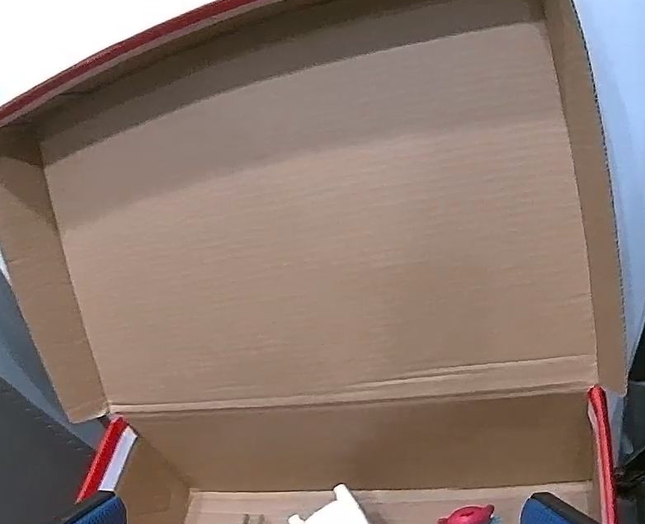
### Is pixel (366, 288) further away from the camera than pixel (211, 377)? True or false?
false

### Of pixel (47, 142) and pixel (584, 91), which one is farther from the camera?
pixel (47, 142)

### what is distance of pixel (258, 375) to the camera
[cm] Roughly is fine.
36 centimeters

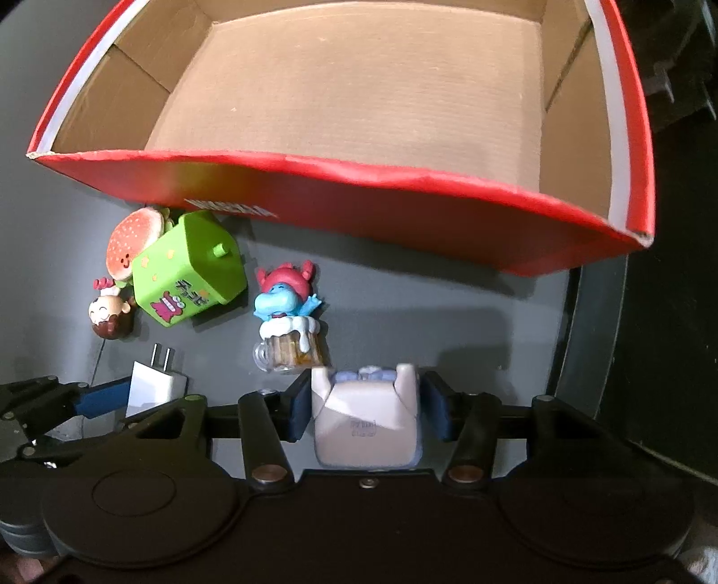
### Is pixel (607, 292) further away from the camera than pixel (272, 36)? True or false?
false

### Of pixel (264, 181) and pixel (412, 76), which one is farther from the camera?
pixel (412, 76)

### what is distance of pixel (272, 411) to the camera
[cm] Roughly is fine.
10 centimeters

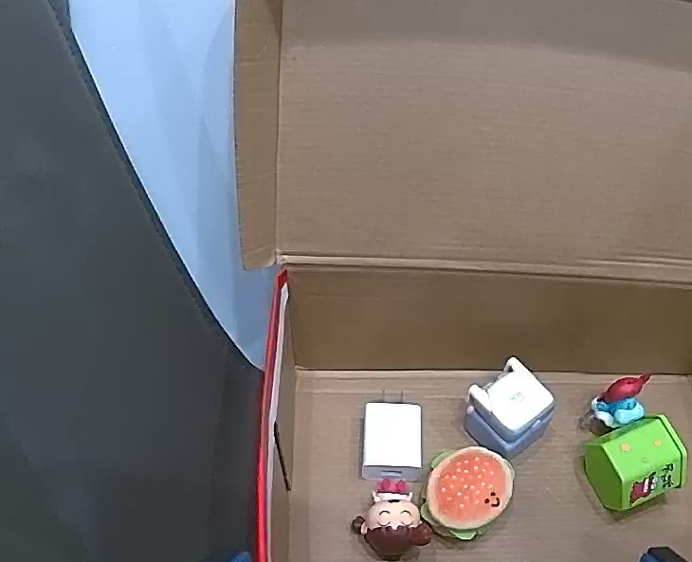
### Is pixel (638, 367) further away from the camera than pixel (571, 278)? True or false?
true

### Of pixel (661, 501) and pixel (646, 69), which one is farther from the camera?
pixel (661, 501)

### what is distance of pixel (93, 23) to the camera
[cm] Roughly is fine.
42 centimeters

